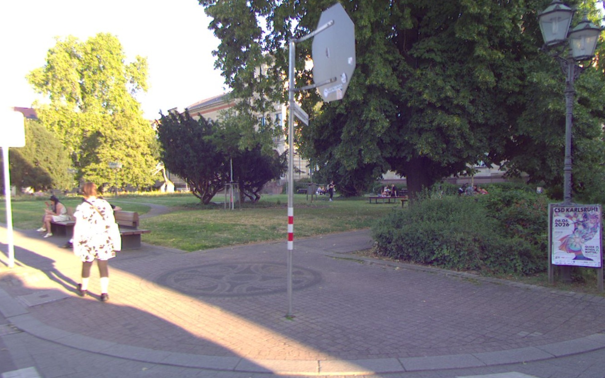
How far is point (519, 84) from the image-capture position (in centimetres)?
1397

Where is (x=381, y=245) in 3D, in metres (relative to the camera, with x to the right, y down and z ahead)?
(1.65, 1.13, 9.50)

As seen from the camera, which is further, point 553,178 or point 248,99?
point 248,99

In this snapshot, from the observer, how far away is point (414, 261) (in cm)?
869

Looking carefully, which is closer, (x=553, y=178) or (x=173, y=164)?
(x=553, y=178)

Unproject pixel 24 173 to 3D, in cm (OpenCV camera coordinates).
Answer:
(-4875, -269, 7842)

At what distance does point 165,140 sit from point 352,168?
40.1 feet

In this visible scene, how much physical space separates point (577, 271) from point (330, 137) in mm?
12144

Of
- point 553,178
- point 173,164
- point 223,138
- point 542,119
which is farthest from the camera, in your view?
point 173,164

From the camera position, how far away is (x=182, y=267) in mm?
8415

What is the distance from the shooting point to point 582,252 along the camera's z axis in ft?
22.1

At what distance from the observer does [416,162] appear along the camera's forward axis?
1694cm

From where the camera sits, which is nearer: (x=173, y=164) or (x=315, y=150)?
(x=315, y=150)

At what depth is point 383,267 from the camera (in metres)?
8.34

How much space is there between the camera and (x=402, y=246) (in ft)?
29.8

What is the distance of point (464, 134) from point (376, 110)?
110 inches

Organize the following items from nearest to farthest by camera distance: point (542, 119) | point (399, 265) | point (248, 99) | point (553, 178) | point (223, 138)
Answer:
point (399, 265) → point (542, 119) → point (553, 178) → point (248, 99) → point (223, 138)

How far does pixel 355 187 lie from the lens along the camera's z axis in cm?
3971

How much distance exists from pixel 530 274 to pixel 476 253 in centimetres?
88

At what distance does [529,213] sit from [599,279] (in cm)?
195

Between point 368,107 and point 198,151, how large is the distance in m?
11.7

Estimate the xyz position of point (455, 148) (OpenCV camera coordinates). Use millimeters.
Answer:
(4685, -1180, 14011)

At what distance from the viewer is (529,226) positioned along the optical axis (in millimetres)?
8496
